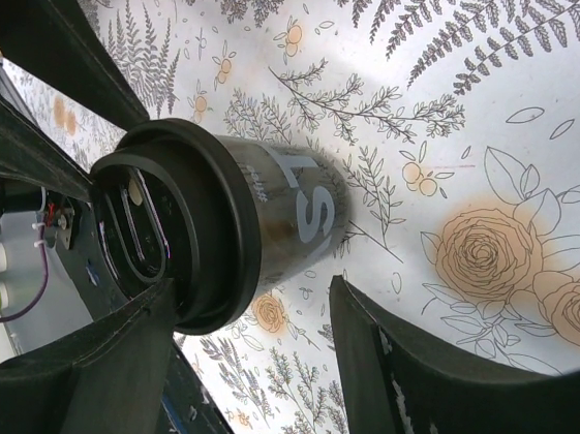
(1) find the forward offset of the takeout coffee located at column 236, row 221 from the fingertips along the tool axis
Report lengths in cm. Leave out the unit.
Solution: 1.1
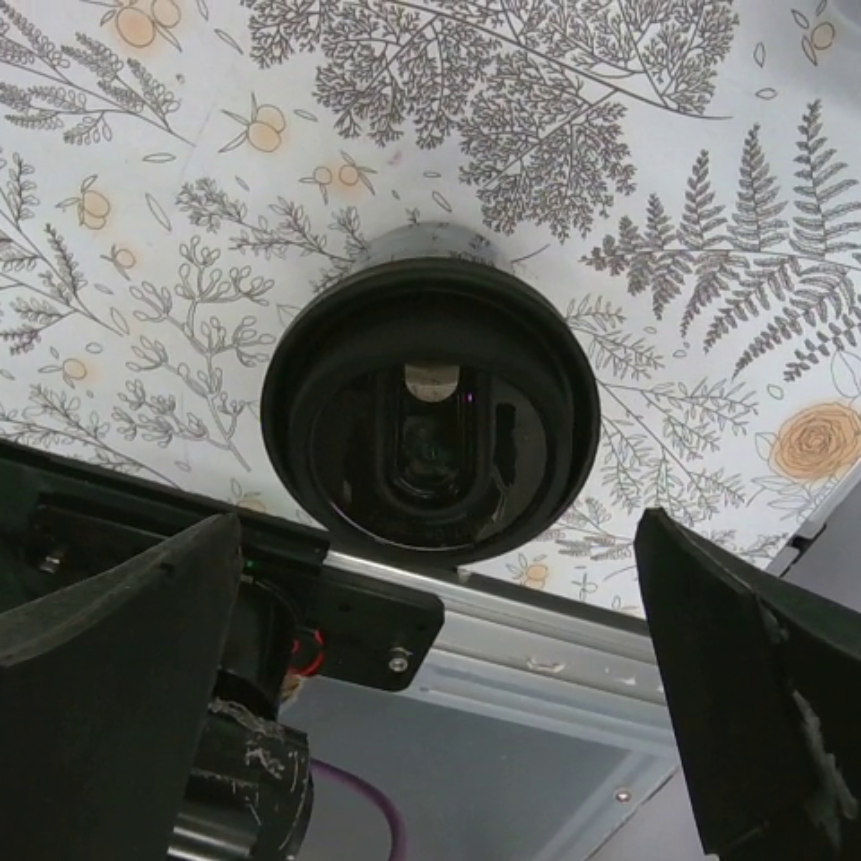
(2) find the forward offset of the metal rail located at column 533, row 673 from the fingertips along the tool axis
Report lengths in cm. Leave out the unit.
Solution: 7.0
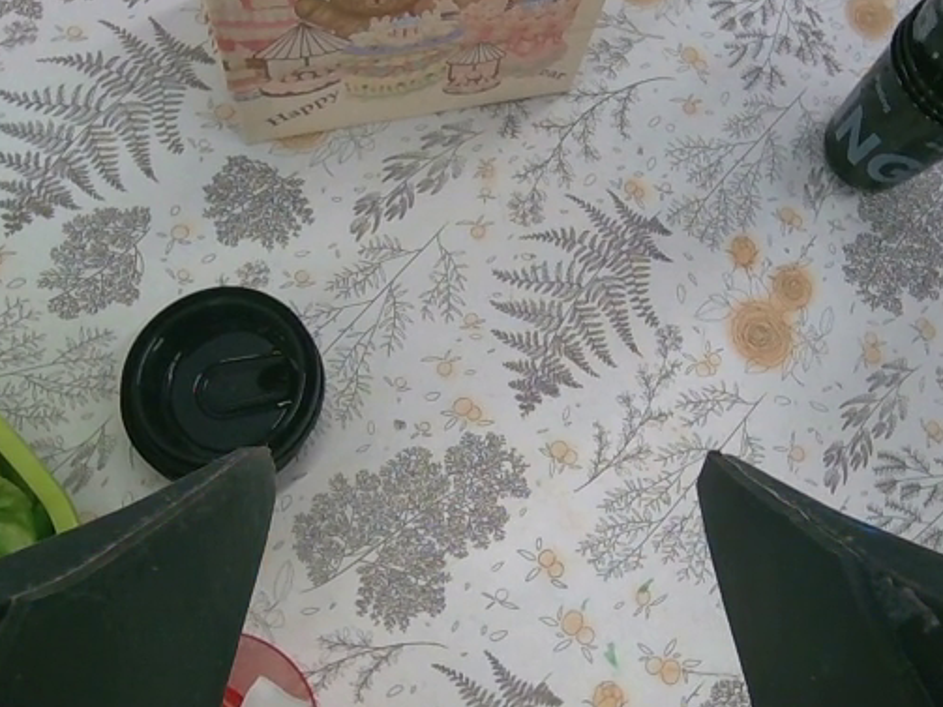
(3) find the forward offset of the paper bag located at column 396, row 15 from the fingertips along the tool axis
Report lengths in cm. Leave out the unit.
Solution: 28.5
